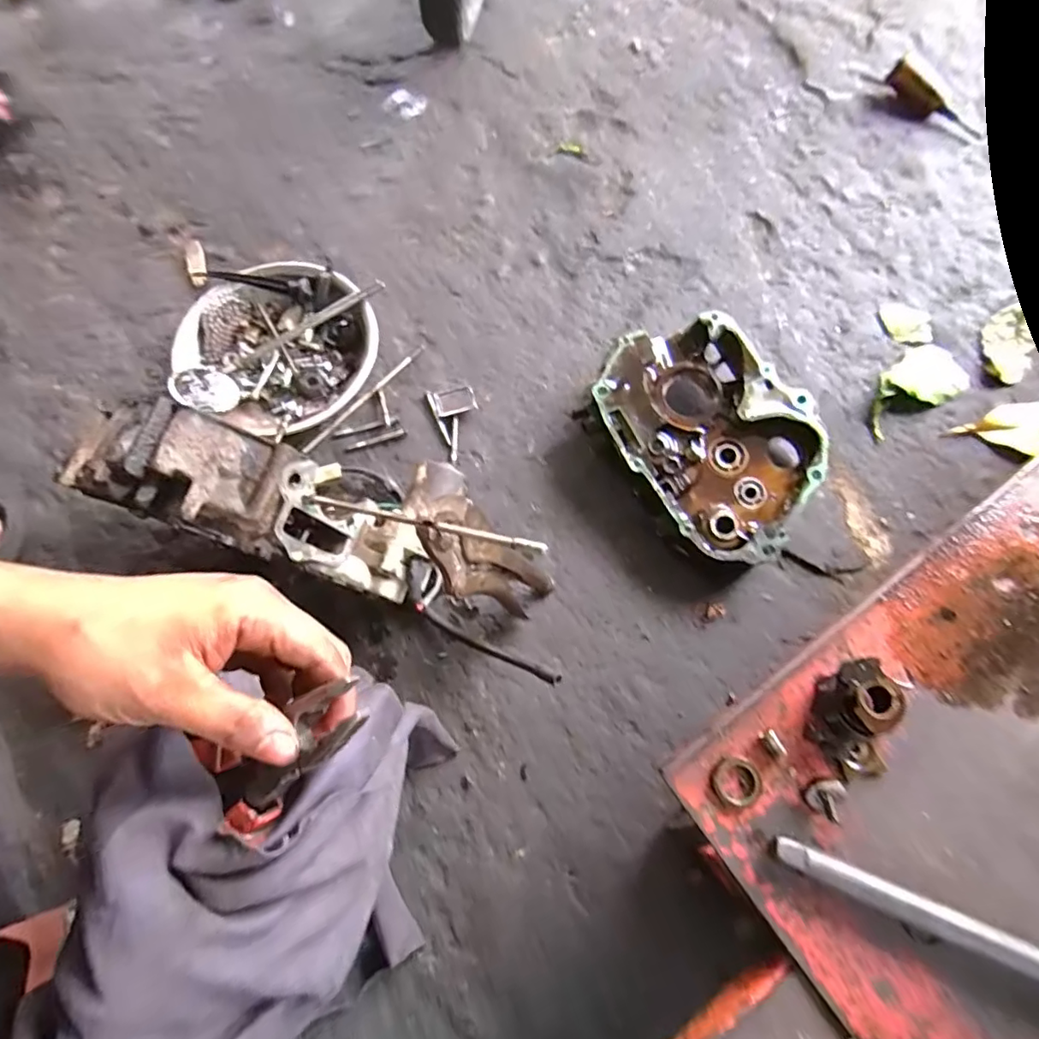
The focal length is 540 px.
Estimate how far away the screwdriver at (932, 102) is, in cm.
70.7
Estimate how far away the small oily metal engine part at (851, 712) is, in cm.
30.3
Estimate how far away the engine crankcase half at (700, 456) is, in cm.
52.9
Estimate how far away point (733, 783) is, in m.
0.304
